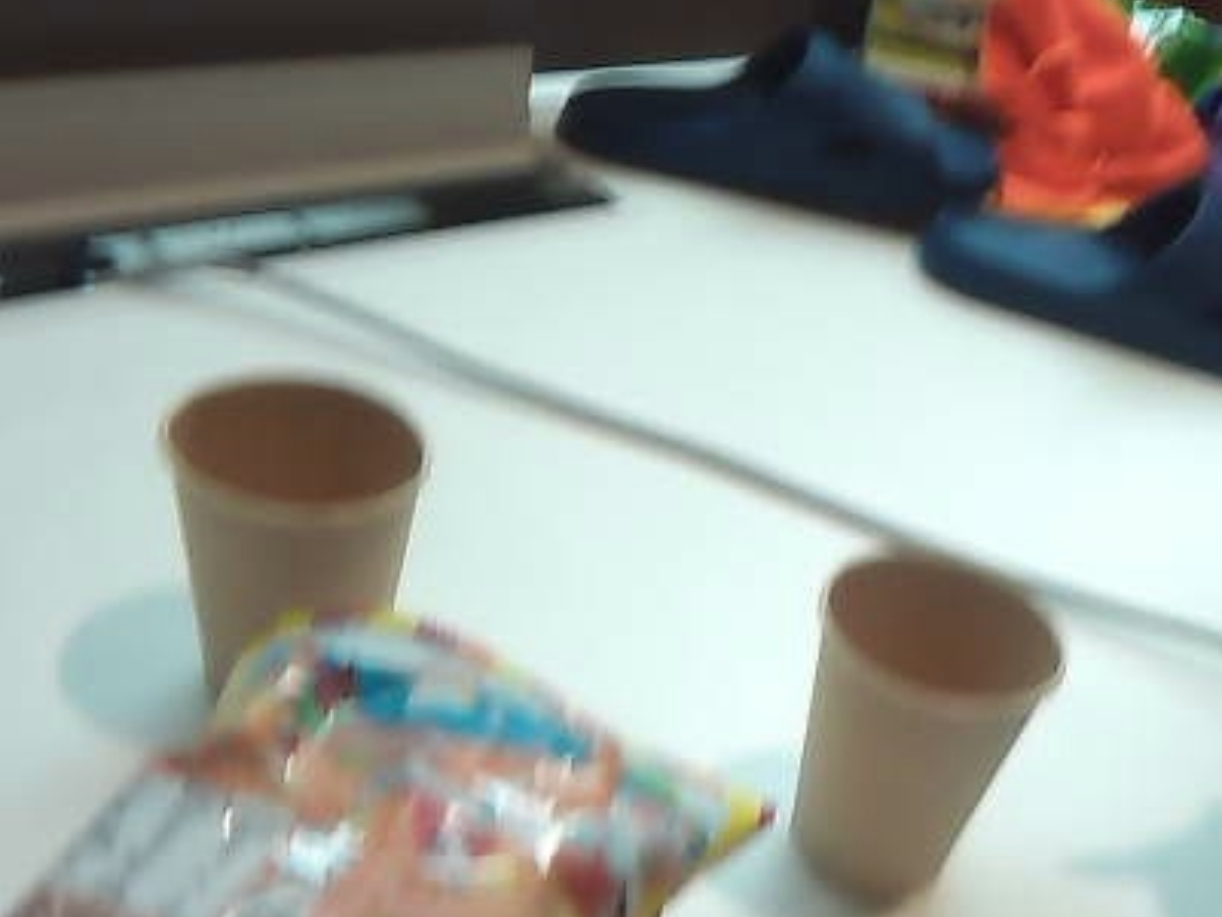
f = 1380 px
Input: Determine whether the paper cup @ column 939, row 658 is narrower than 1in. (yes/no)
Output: no
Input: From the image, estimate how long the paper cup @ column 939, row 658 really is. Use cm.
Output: 10.5cm
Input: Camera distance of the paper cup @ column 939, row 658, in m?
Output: 0.454m
